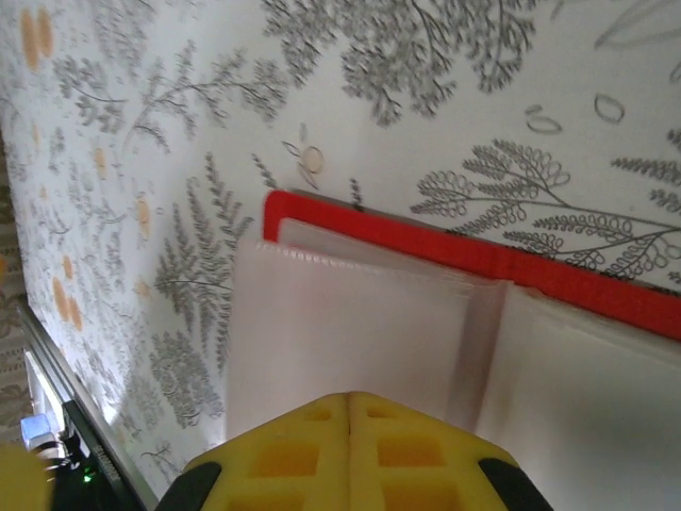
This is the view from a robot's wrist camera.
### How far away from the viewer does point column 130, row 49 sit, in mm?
183 millimeters

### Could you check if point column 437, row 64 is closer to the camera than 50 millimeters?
No

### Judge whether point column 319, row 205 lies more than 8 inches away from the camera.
No

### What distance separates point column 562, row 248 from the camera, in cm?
7.7 centimeters

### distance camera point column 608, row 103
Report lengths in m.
0.068 meters

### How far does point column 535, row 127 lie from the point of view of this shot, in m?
0.077 meters

